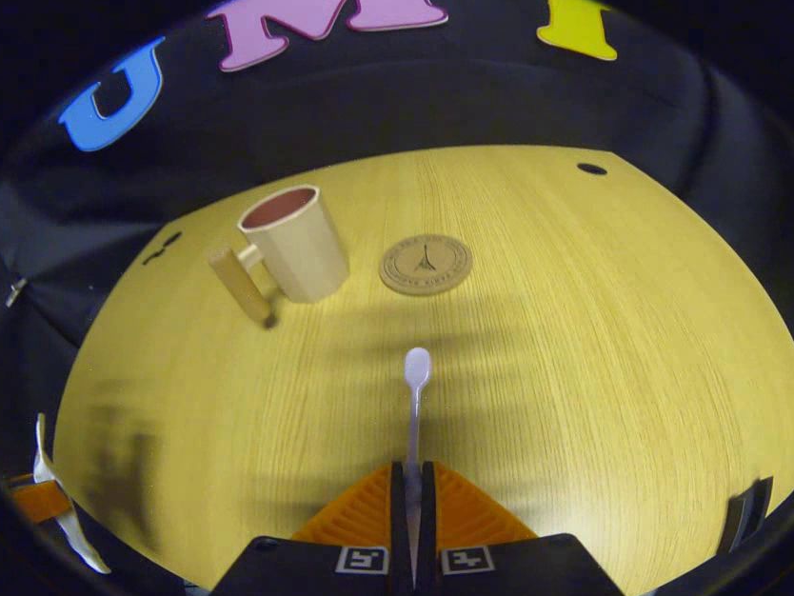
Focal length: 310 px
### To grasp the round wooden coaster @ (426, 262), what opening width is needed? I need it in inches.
~3.4 inches

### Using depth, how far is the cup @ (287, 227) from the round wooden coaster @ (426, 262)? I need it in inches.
~5.3 inches

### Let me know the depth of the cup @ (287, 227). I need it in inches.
~8.1 inches

